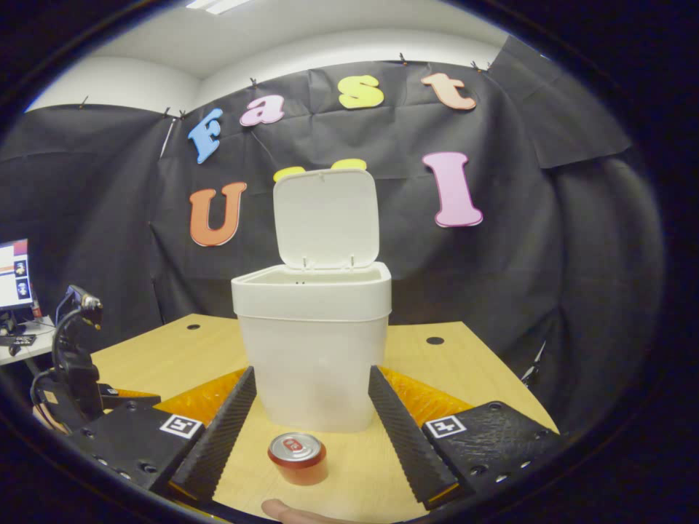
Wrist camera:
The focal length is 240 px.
**Point (204,409) is how far from the camera in centimeters?**
Approximately 7.1 cm.

**What is the true 3D distance from point (175,384) to the bin at (313,342) in centimeters?**
My estimate is 41.6 cm.

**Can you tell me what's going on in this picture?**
A gripper's two jaws are on either side of a red can on a wooden table, in front of an open white bin and a black curtain decorated with colorful letters.

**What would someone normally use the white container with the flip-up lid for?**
It is normally used for holding trash.

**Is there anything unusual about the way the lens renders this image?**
Fisheye distortion with dark, rounded edges

**how far away is the bin at (313,342) from the camera in this shot
(in centimeters)**
It's about 24.7 cm away.

**Tell me if point (350,104) is beyond 140 cm from the camera. (Y/N)**
N

